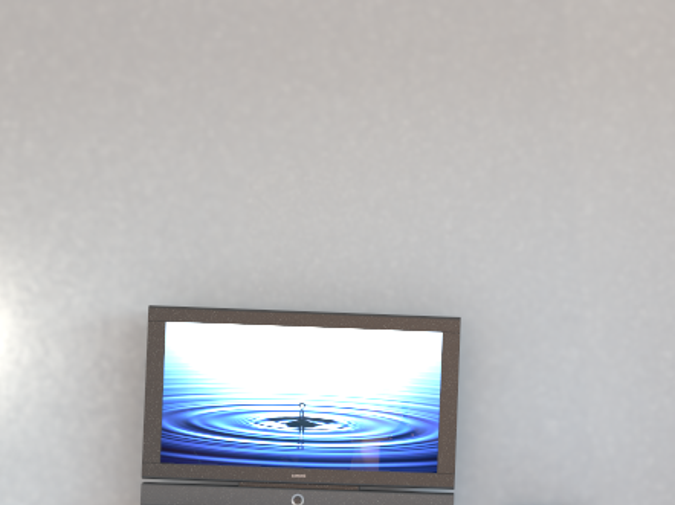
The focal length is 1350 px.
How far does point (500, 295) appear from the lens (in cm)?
611

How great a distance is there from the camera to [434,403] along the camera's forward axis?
5.85 metres

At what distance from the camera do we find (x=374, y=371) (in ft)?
19.3

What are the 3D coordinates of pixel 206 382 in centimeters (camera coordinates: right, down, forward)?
(-56, 57, 593)

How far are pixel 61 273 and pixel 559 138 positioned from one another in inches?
91.9

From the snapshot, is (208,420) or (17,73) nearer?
(208,420)

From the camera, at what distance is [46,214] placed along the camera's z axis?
6.29 m

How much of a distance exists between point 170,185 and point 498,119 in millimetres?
1517

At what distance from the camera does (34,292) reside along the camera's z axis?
6.26 m

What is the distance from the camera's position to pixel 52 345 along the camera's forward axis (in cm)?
624

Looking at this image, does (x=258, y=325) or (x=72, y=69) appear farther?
(x=72, y=69)

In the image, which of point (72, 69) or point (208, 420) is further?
point (72, 69)

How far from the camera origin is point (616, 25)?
20.2 ft

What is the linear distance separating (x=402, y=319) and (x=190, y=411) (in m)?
1.00

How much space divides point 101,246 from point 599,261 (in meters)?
2.25

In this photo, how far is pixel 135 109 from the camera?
20.7 feet

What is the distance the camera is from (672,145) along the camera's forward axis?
6113mm

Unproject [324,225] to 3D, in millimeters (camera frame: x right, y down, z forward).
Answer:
(-55, -122, 6194)

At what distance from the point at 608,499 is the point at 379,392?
117 centimetres

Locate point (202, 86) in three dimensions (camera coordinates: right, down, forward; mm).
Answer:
(-604, -749, 6282)

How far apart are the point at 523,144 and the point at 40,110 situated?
219 cm
